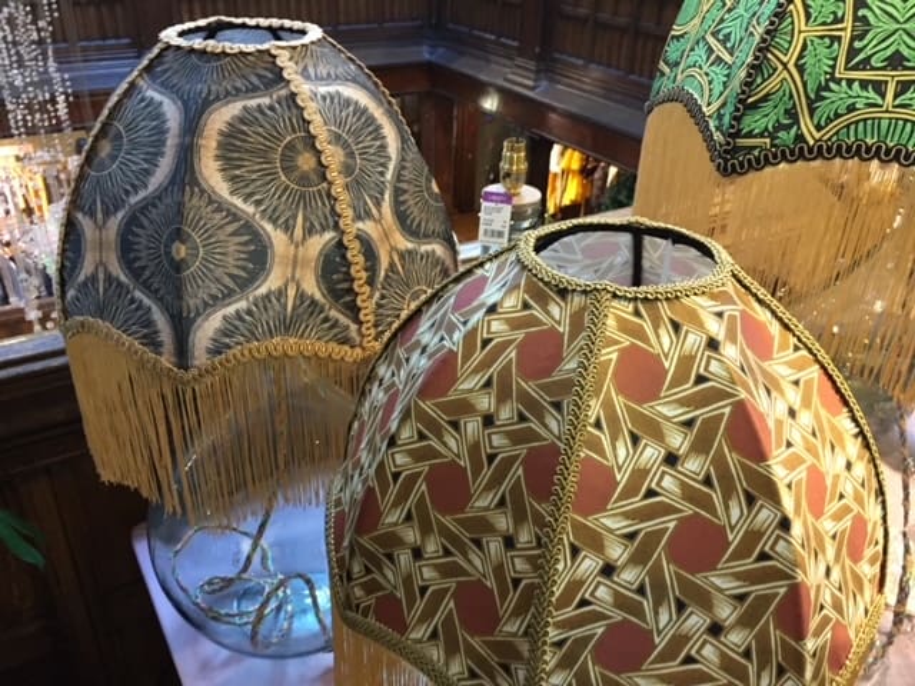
Does the width of the gold fringe trim at (213, 425) exceed 0.3 metres?
A: No B: Yes
A

To pick up the glass lamp base at (249, 579), how wide is it across?
A: 0.215 metres B: 0.113 metres C: 0.409 metres
A

Quick check: width of the gold braid trim at (336, 193)?
0.013 metres

distance from the lampshade top opening at (628, 257) to the glass lamp base at (249, 579)?
A: 0.674 metres B: 0.976 metres
A

wondering how long the lampshade top opening at (628, 257) is
A: 0.142 metres B: 0.256 metres
A

Actual length of the gold braid trim at (336, 193), please.
A: 0.413 metres B: 0.671 metres C: 0.254 metres
C

